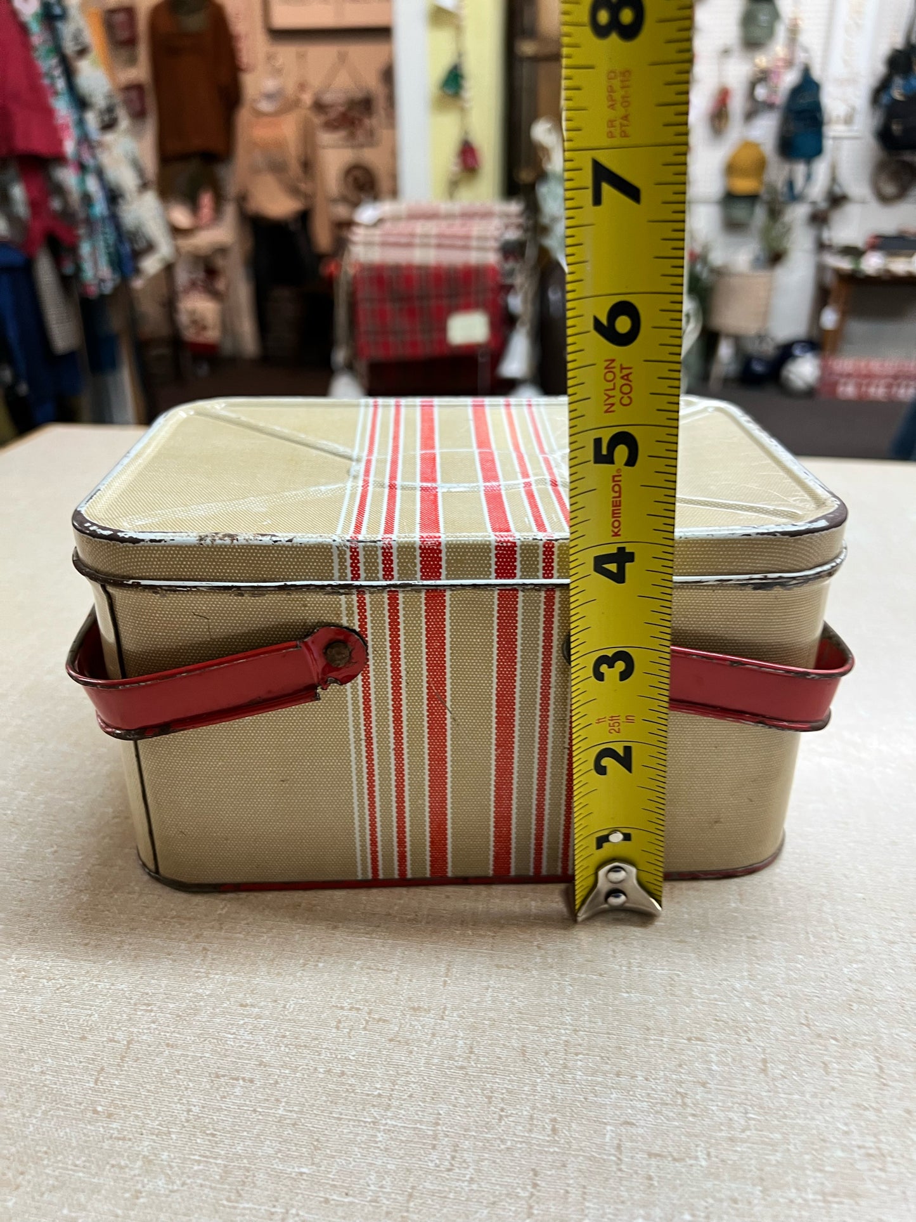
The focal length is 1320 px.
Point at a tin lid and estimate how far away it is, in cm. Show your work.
Pixel: (421, 496)
Edges: (80, 508), (831, 496)
Apparent size = √((831 - 80)² + (508 - 496)²) = 751 px
Physical size ≈ 19.3 cm
Depth = focal length · physical size / apparent size = 1320 · 19.3 / 751 = 33.9 cm
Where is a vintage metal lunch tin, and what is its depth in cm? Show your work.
Pixel: (429, 643)
Edges: (75, 643), (844, 649)
Apparent size = √((844 - 75)² + (649 - 643)²) = 769 px
Physical size ≈ 19.6 cm
Depth = focal length · physical size / apparent size = 1320 · 19.6 / 769 = 33.6 cm
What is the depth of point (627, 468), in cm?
30.5
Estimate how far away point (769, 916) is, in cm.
34.8
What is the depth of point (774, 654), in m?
0.335
